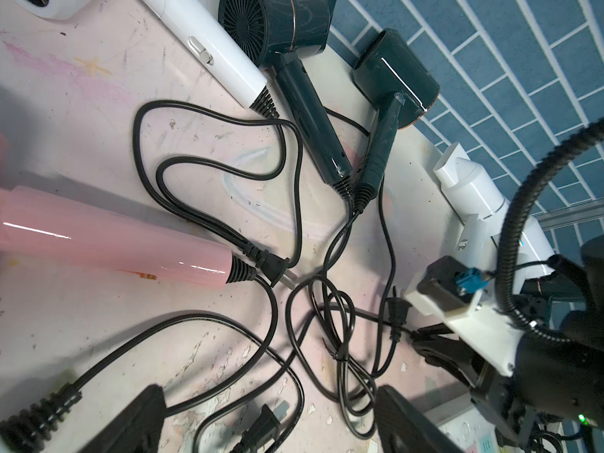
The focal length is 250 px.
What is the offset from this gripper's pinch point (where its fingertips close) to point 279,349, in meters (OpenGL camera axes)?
(-0.008, -0.044, -0.122)

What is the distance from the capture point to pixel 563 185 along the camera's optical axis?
0.640 metres

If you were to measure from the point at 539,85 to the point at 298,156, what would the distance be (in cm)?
42.3

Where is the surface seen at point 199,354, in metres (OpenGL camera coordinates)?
(-0.075, -0.087, -0.172)

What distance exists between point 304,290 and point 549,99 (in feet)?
1.672

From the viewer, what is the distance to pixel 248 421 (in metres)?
0.181

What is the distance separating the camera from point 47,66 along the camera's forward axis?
6.33 inches

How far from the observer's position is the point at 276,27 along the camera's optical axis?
0.767 ft

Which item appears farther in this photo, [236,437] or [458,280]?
[458,280]

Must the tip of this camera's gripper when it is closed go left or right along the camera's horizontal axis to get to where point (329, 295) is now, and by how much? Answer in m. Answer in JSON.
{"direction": "right", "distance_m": 0.038}

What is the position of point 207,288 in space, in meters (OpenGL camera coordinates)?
(-0.075, -0.046, -0.188)

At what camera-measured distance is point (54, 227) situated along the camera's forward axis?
0.113 m

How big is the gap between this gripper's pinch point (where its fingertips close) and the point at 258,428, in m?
0.110

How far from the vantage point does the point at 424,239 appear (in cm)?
41.8

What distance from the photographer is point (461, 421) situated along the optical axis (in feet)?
0.978

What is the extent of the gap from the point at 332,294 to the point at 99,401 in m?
0.199

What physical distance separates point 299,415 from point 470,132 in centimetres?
55.3

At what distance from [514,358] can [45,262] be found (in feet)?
1.073

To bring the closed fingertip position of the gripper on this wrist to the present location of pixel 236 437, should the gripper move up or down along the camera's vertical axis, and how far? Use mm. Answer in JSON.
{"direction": "down", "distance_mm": 88}

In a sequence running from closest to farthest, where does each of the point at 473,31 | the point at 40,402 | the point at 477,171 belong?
the point at 40,402 → the point at 473,31 → the point at 477,171

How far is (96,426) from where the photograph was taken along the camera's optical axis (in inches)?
4.97

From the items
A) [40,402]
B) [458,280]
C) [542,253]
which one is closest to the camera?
[40,402]

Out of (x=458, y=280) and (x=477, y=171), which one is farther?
(x=477, y=171)

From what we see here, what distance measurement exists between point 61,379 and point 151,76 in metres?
0.216

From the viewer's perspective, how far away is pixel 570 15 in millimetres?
378

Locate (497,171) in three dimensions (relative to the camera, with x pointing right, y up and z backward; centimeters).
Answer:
(41.6, 11.0, -61.5)

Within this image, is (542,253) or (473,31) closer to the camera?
(473,31)
